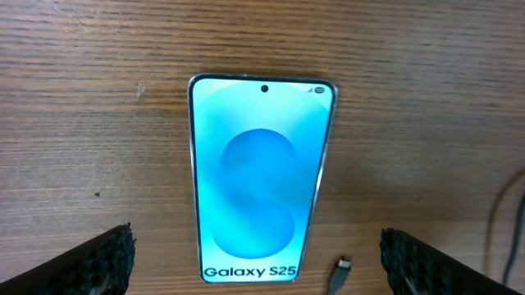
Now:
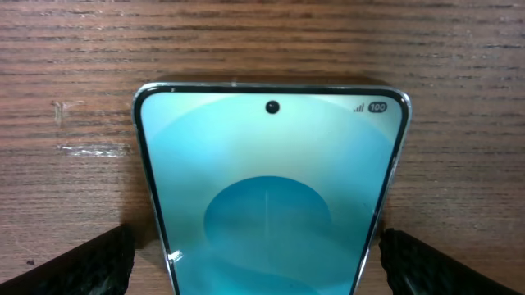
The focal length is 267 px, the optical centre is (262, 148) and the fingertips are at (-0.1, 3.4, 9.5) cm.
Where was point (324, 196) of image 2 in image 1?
[292, 141]
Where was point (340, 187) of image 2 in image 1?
[301, 136]
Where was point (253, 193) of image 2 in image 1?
[252, 139]
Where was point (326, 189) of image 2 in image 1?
[292, 137]
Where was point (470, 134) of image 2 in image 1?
[374, 110]
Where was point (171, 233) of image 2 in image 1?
[200, 168]
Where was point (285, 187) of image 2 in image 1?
[270, 136]
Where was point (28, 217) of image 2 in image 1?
[103, 159]
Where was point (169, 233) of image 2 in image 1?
[198, 166]
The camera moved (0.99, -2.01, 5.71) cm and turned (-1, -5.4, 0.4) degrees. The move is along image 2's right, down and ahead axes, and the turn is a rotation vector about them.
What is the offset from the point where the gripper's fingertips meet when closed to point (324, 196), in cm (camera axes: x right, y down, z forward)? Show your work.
Same point in image 1: (292, 141)
Lens distortion: small
With the camera's turn undone = (292, 141) rotated by (1, 5.4, -0.4) degrees = (318, 136)
Parallax in y = 136 − 196 = -60 px
Pixels from centre = 136 − 148 = -12 px
Depth = (focal length × move down − pixels from centre × move ahead) ÷ parallax = (267 × (-2.01) − (-12) × 5.71) ÷ (-60) = (-536.67 − (-68.52)) ÷ (-60) = -468.15 ÷ (-60) = 7.8 cm
Right of the camera = (x − centre x) × depth ÷ focal length = (324 − 262) × 7.8 ÷ 267 = 1.8 cm
Down from the camera = (y − centre y) × depth ÷ focal length = (196 − 148) × 7.8 ÷ 267 = 1.4 cm
Offset = (right, down, depth) − fingertips = (1.8, 1.4, 7.8) − (-0.1, 3.4, 9.5) = (1.9, -2.0, -1.7) cm
Would closing now pinch that exact spot? no
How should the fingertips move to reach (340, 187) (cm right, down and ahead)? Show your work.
Same point in image 1: (301, 136)
Lens distortion: small
With the camera's turn undone = (301, 136) rotated by (1, 5.4, -0.4) degrees = (327, 131)
Parallax in y = 131 − 187 = -56 px
Pixels from centre = 131 − 148 = -17 px
Depth = (focal length × move down − pixels from centre × move ahead) ÷ parallax = (267 × (-2.01) − (-17) × 5.71) ÷ (-56) = (-536.67 − (-97.07)) ÷ (-56) = -439.6 ÷ (-56) = 7.9 cm
Right of the camera = (x − centre x) × depth ÷ focal length = (340 − 262) × 7.9 ÷ 267 = 2.3 cm
Down from the camera = (y − centre y) × depth ÷ focal length = (187 − 148) × 7.9 ÷ 267 = 1.2 cm
Offset = (right, down, depth) − fingertips = (2.3, 1.2, 7.9) − (-0.1, 3.4, 9.5) = (2.4, -2.2, -1.6) cm
Would closing now pinch that exact spot? no
